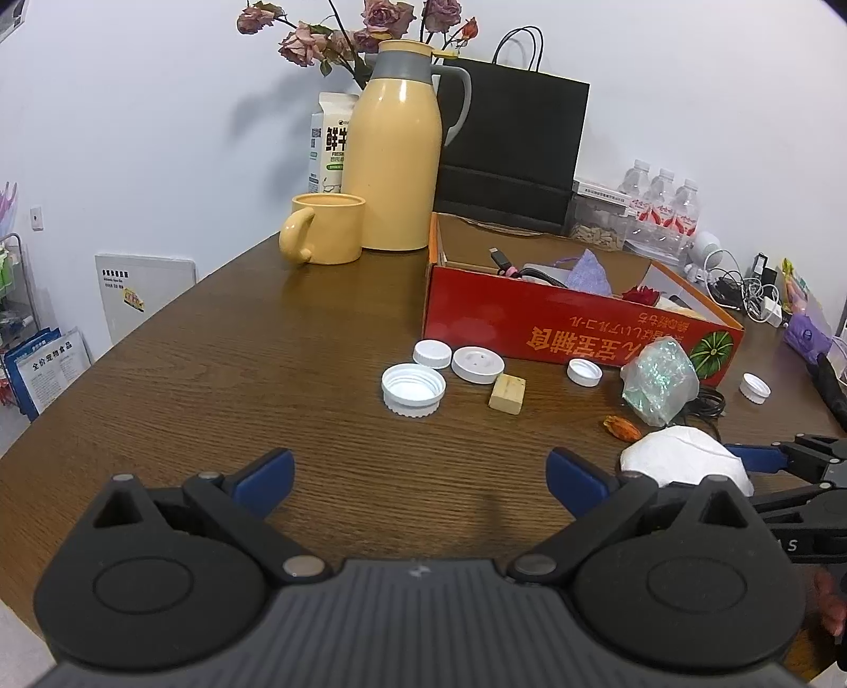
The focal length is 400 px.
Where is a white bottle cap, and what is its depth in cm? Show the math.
Location: (475, 364)
Endpoints: (453, 357), (501, 372)
Size in pixels = √((501 − 453)² + (372 − 357)²) = 50 px
Real size ≈ 3.9 cm
Distance = focal length × real size / size in pixels = 400 × 3.9 / 50 = 31.2 cm
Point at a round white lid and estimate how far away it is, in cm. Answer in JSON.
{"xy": [583, 371], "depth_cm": 31.0}
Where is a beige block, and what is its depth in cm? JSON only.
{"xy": [507, 395], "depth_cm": 26.4}
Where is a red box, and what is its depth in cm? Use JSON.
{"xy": [510, 316], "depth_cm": 30.6}
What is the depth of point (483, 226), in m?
0.490
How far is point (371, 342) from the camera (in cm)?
32.7
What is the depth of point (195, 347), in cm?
28.5
